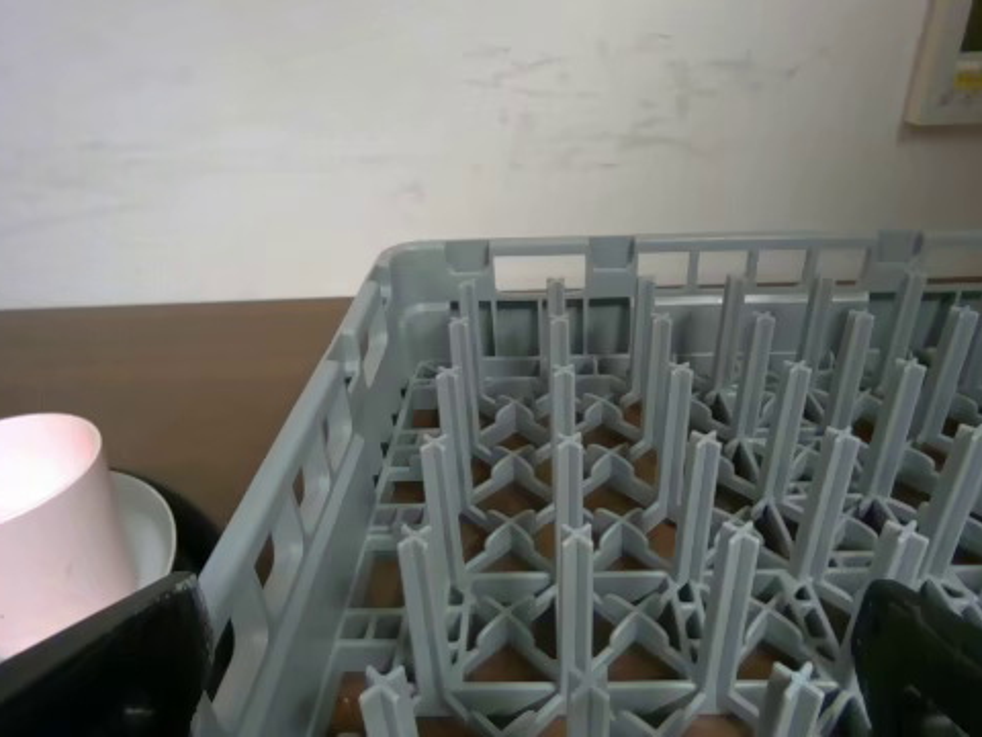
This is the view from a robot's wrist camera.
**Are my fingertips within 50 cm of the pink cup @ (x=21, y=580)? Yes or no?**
yes

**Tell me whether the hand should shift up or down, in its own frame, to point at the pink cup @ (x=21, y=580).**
down

